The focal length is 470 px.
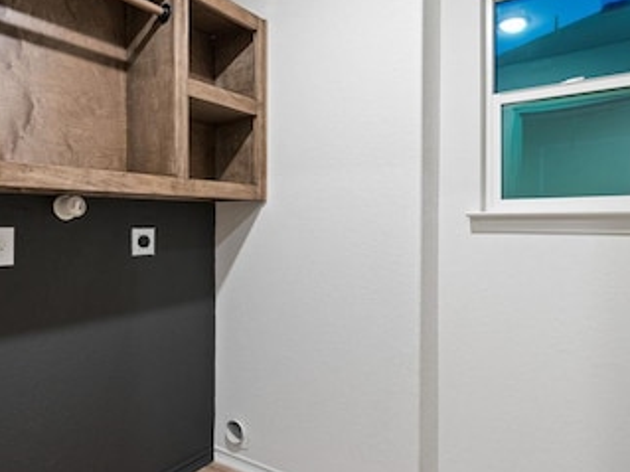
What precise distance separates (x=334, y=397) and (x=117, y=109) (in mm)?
1426

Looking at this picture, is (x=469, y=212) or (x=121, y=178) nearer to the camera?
(x=121, y=178)

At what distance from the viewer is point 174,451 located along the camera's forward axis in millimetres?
2073

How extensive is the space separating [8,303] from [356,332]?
1249 millimetres

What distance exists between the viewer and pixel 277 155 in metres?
2.06

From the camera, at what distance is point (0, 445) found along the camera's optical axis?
1.42 m

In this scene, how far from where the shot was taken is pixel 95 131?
5.36 feet

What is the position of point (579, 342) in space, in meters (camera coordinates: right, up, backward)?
(0.86, -0.35, -1.74)

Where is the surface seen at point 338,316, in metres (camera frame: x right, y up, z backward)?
(0.07, -0.32, -1.93)

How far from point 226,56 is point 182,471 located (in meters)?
1.90

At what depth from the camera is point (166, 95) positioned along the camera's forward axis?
1621mm

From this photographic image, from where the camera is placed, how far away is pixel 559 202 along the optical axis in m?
1.80

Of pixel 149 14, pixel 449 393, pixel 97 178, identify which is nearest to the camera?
pixel 97 178

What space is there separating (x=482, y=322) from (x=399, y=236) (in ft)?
1.50

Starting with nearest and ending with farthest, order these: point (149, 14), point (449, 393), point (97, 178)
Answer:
point (97, 178) < point (149, 14) < point (449, 393)

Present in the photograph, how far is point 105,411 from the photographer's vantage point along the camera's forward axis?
1.76 metres

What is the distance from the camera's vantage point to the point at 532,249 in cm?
180

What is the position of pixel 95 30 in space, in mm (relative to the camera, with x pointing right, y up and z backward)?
(-818, 763, -1620)

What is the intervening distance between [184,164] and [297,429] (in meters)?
1.22

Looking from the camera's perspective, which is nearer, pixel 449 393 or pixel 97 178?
pixel 97 178

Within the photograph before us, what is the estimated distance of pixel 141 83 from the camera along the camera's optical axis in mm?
1697

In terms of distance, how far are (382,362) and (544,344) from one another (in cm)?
55
